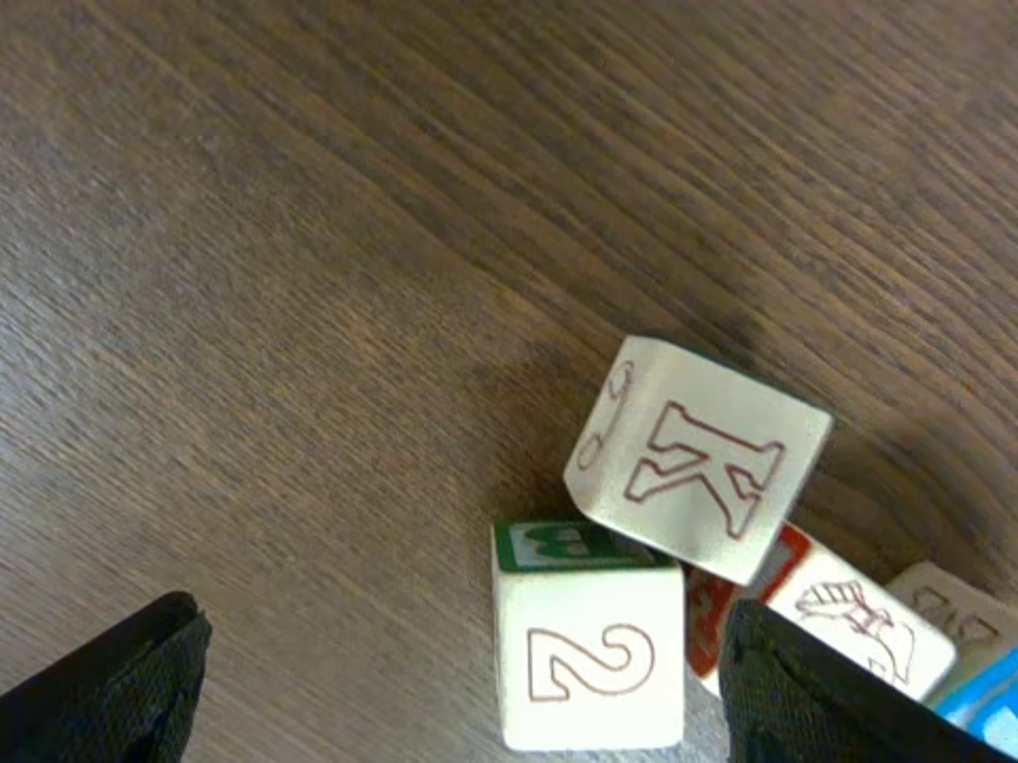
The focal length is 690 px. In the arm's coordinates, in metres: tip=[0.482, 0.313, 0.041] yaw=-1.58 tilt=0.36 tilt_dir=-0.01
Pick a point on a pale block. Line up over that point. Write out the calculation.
Pale block: at (811, 586)
Going straight down, the gripper lands at: (458, 535)
Offset right in the picture ≈ 0.056 m
Offset up in the picture ≈ 0.002 m
Picture right, in the arm's axes = (cos(yaw), sin(yaw)) = (cos(-1.58), sin(-1.58)) = (-0.009, -1.000)
Picture up, in the arm's axes = (-sin(yaw), cos(yaw)) = (1.000, -0.009)
Move = offset right × picture right + offset up × picture up = 0.056 × (-0.009, -1.000) + 0.002 × (1.000, -0.009) = (0.001, -0.056) m
New position = tip + move = (0.482, 0.313) + (0.001, -0.056) = (0.483, 0.257) m
Length of the move = √(0.001² + (-0.056)²) = 0.056 m
Lined up to begin with (within 0.02 m)? 0.056 ≥ 0.02, so no
